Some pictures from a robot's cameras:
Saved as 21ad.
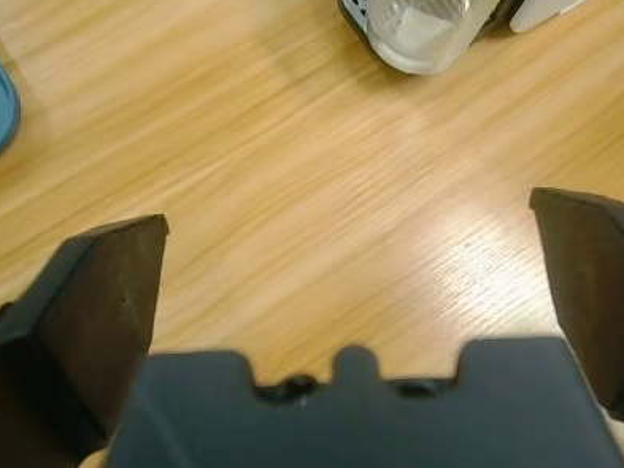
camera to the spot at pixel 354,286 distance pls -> 282 millimetres
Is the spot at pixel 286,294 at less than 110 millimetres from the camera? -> no
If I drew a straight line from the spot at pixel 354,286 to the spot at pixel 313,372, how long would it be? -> 56 millimetres
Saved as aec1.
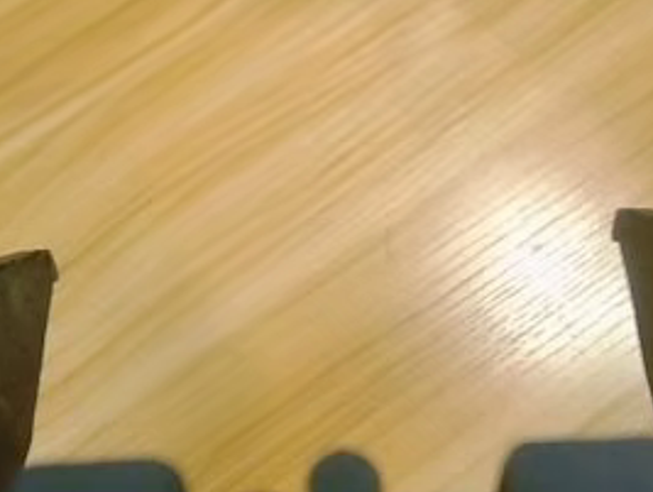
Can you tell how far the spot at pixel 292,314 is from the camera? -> 242 millimetres
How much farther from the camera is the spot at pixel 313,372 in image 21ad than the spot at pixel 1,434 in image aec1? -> 172 millimetres
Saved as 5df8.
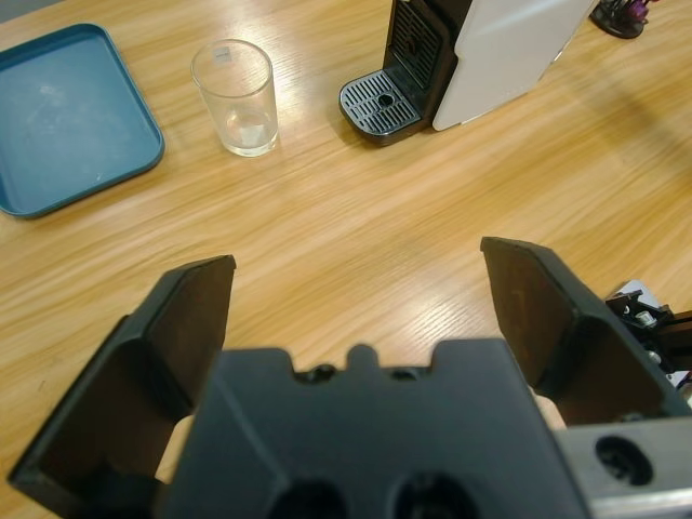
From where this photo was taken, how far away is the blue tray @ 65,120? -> 346 millimetres
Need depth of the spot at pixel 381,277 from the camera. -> 337 millimetres
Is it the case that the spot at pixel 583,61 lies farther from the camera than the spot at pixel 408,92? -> yes
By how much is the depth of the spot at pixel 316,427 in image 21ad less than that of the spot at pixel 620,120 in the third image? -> 397 millimetres
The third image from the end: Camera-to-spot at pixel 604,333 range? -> 85 millimetres
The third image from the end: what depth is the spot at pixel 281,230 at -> 286 millimetres
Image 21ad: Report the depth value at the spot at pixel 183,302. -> 276 millimetres
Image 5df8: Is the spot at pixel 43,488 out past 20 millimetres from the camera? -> yes
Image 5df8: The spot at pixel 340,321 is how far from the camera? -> 318 millimetres
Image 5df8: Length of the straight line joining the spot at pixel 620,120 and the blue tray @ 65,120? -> 705 millimetres
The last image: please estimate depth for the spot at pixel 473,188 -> 383 millimetres
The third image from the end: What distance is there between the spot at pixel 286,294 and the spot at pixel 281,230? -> 38 millimetres
